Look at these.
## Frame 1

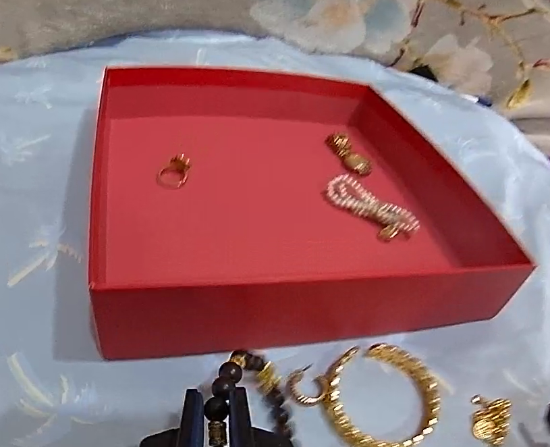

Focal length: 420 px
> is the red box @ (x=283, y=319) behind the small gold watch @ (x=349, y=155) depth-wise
No
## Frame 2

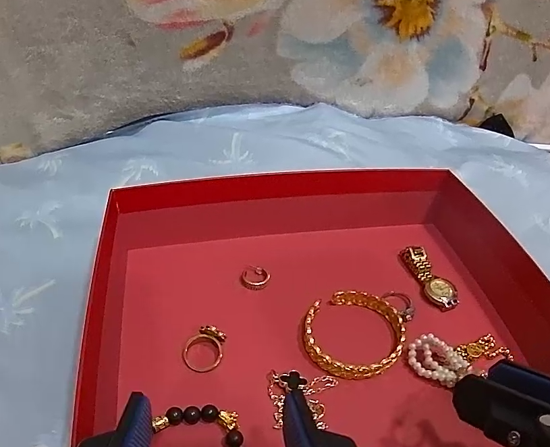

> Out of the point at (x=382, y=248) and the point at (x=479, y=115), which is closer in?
point at (x=382, y=248)
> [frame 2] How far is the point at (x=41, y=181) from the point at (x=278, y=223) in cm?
22
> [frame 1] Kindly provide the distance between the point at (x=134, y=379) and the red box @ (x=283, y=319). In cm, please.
7
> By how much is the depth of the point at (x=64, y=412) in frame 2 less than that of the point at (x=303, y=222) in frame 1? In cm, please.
10
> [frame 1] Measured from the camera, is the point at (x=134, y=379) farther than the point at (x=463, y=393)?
No
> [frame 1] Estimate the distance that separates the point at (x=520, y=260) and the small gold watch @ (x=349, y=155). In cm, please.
17
